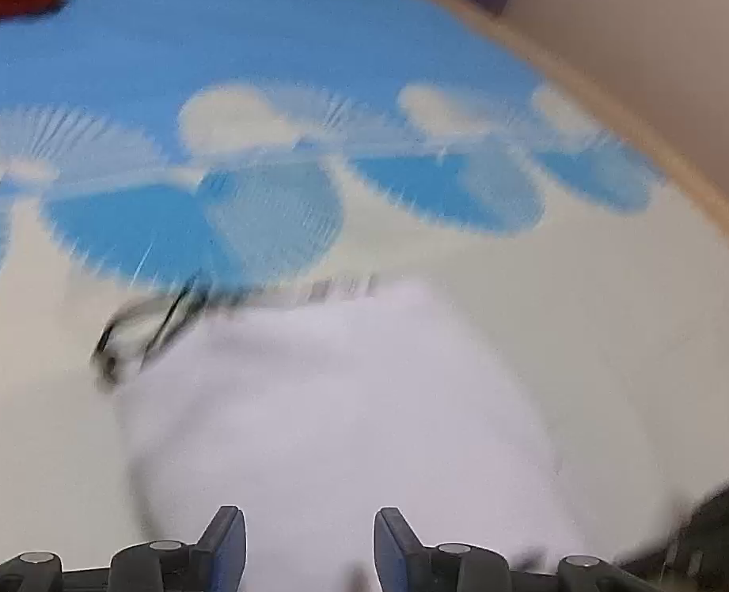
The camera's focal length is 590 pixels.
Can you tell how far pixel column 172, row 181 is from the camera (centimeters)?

47.0 centimeters.

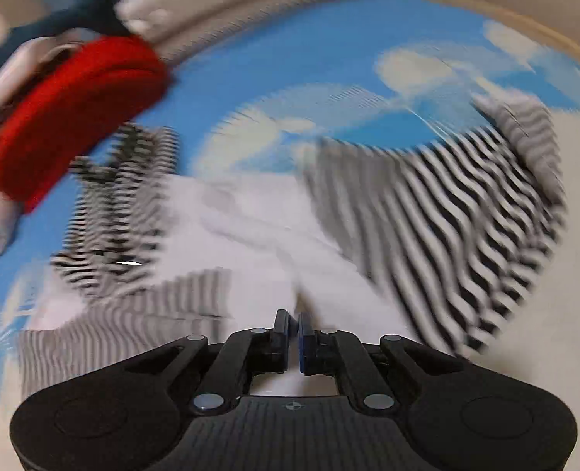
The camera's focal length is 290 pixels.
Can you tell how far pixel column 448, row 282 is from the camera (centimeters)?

19.2 centimeters.

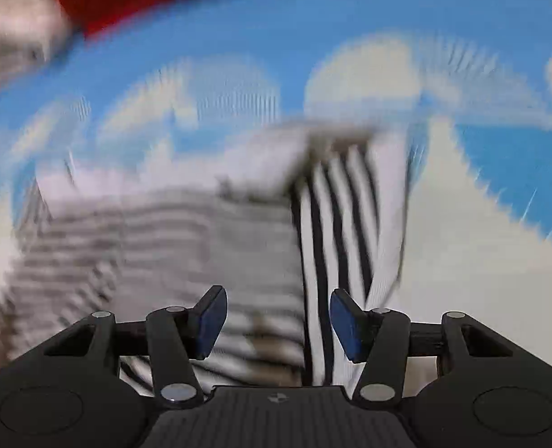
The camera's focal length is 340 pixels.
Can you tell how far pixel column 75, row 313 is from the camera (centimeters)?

26.7 centimeters.

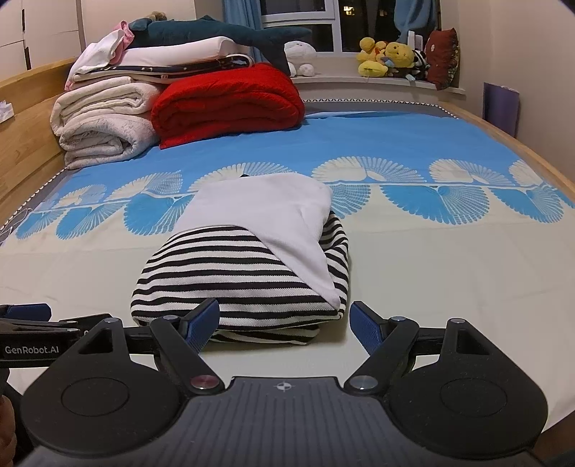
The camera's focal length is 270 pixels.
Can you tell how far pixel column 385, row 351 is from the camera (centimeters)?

7.0 centimeters.

